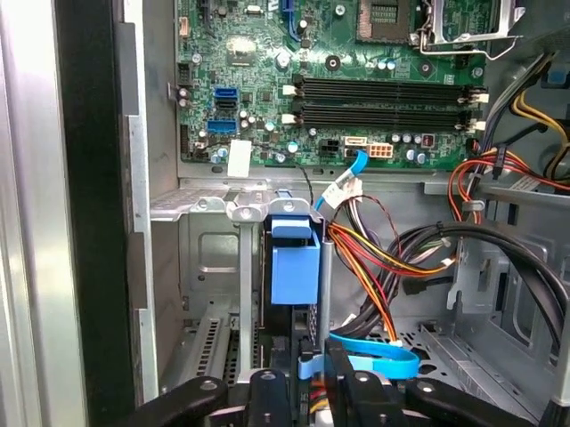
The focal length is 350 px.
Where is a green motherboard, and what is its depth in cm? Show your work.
Location: (315, 80)
Edge pixels: (177, 84), (481, 84)
Apparent size = 481 - 177 = 304 px
True size ~ 24.1 cm
Depth = focal length * true size / apparent size = 350 * 24.1 / 304 = 27.7 cm
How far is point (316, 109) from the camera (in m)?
0.275
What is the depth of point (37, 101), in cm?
11.9
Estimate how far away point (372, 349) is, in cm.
20.9
